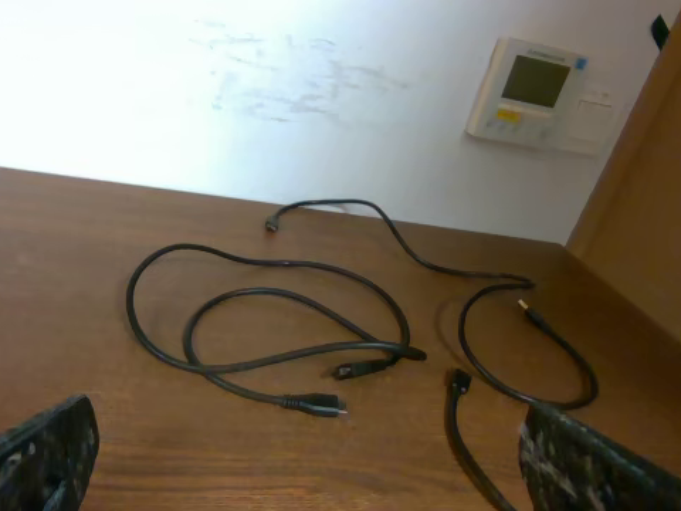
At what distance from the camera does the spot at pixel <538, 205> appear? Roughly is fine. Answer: 72 centimeters
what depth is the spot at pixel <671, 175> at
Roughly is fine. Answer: 62 centimeters
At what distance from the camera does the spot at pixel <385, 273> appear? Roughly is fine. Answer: 53 centimeters
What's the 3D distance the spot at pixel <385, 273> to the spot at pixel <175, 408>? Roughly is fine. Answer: 30 centimeters
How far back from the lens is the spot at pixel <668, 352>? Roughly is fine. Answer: 54 centimeters
